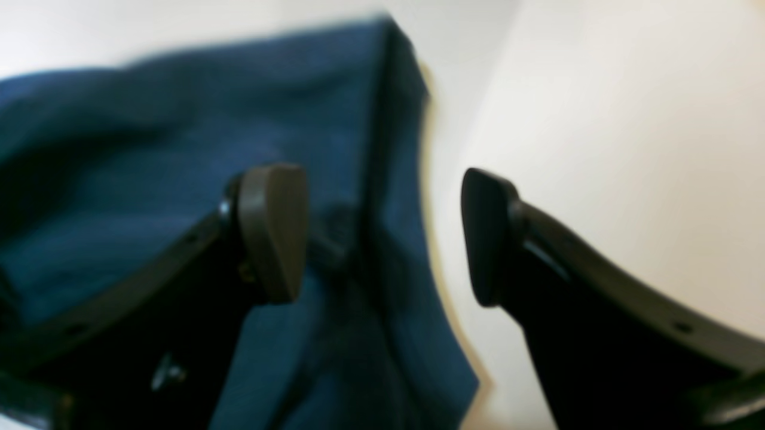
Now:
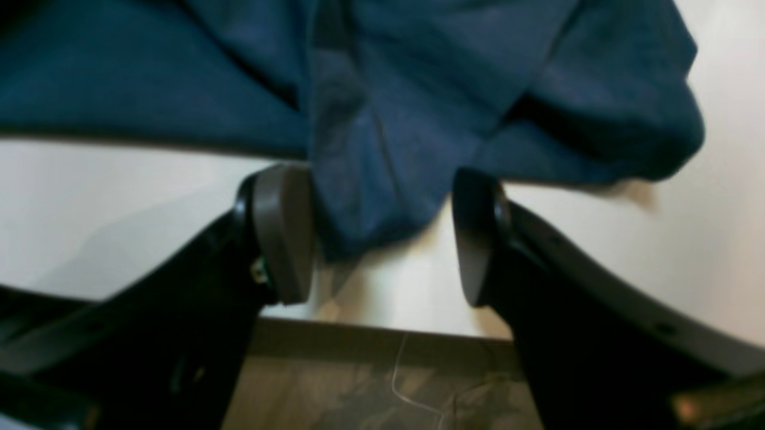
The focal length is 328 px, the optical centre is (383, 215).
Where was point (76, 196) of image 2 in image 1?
out of view
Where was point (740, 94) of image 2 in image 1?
hidden
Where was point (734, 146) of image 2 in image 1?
hidden
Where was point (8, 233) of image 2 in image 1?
out of view
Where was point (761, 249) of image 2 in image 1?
hidden
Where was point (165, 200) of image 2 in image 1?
out of view
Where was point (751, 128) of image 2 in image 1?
hidden
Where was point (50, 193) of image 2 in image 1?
out of view
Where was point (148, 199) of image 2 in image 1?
out of view
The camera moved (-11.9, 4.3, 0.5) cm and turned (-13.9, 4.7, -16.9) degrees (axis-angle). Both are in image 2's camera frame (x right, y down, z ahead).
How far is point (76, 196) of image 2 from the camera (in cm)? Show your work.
In image 1: out of view, so can't triangulate
Estimated depth ≈ 10.5 cm
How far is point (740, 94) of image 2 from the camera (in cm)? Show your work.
In image 1: hidden, so can't triangulate
Estimated depth ≈ 16.4 cm
